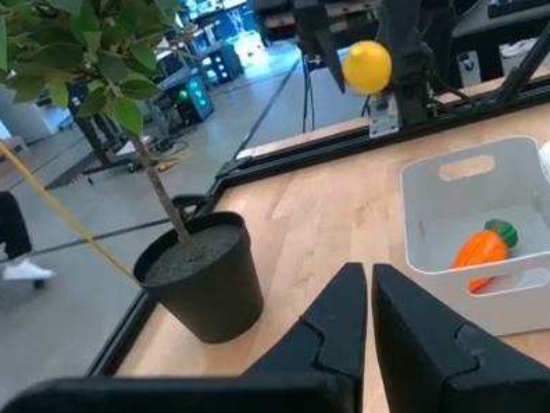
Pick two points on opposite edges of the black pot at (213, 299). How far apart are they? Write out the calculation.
True size ≈ 9.3 cm
Opposite edges: (162, 304), (252, 259)
Size in the image = √((252 - 162)² + (304 - 259)²) = 101 px
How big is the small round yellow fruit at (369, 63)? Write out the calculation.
True size ≈ 4.2 cm
Opposite edges: (357, 89), (379, 44)
Size in the image = √((379 - 357)² + (89 - 44)²) = 50 px
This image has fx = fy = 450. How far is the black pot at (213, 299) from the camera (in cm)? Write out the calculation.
Depth = focal length × true size / size in the image = 450 × 9.3 / 101 = 41.4 cm
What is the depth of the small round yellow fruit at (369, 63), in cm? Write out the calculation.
Depth = focal length × true size / size in the image = 450 × 4.2 / 50 = 37.8 cm
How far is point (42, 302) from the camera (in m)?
2.570
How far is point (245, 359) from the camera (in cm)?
43.1
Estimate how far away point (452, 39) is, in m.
0.988
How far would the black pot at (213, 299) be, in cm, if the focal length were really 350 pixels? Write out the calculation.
Depth = focal length × true size / size in the image = 350 × 9.3 / 101 = 32.2 cm
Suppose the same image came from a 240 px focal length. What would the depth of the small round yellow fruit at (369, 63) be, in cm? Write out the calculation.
Depth = focal length × true size / size in the image = 240 × 4.2 / 50 = 20.2 cm
